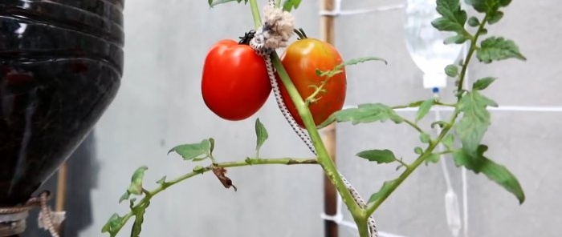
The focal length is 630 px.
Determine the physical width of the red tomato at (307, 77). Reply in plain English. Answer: Measured across, the red tomato at (307, 77) comes to 5.1 cm.
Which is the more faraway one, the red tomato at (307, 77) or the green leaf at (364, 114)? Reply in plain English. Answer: Of the red tomato at (307, 77) and the green leaf at (364, 114), the more remote from the camera is the red tomato.
